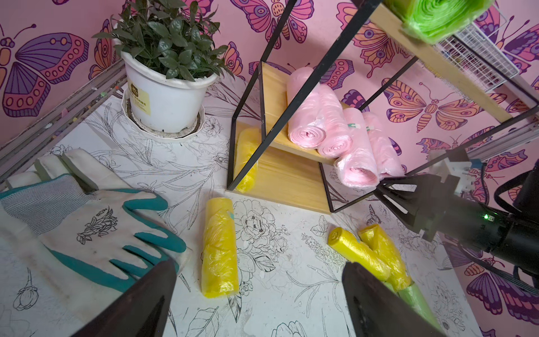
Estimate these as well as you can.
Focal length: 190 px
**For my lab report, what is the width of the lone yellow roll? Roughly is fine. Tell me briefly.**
For the lone yellow roll, the width is 0.05 m.

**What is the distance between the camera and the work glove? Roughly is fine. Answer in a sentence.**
The camera's distance to the work glove comes out to 0.25 m.

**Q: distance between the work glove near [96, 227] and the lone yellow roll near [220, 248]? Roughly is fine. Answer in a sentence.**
Between the work glove and the lone yellow roll, the distance is 0.17 m.

